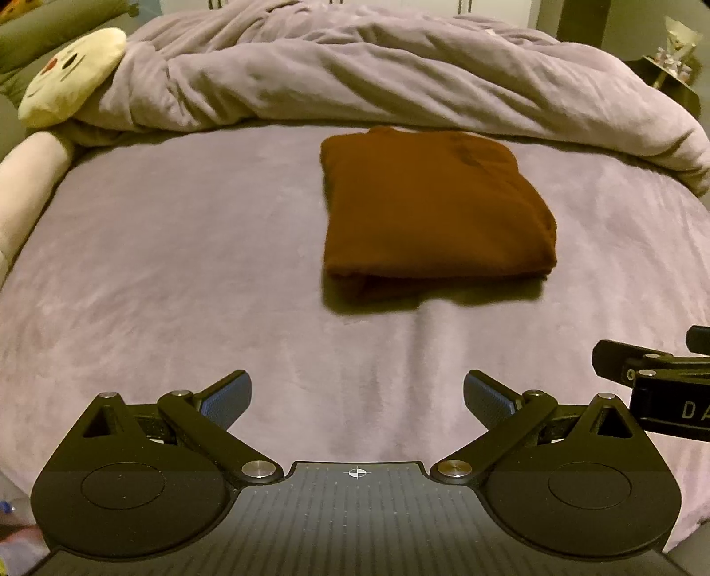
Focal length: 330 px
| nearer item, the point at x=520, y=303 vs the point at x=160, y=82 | the point at x=520, y=303 |
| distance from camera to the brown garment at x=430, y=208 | 28.5 centimeters |
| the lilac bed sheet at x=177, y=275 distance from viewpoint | 31.2 centimeters |
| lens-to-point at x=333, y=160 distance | 38.6 centimeters |
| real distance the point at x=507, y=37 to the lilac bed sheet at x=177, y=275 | 121.0 centimeters |
